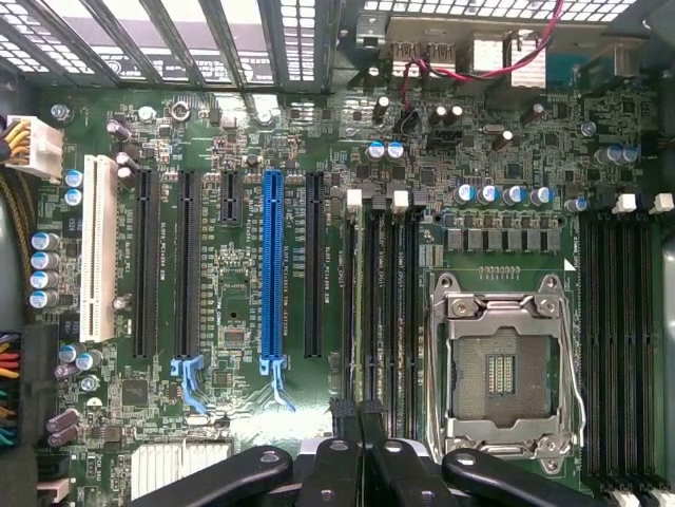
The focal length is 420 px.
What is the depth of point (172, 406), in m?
0.20
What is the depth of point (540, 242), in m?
0.21
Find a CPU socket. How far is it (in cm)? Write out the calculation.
Location: (502, 386)
Edges: (425, 371), (575, 374)
Apparent size = sqrt((575 - 425)^2 + (374 - 371)^2) = 150 px
Actual size: about 8.0 cm
Distance = focal length * actual size / apparent size = 420 * 8.0 / 150 = 22.4 cm
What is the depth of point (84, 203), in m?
0.19
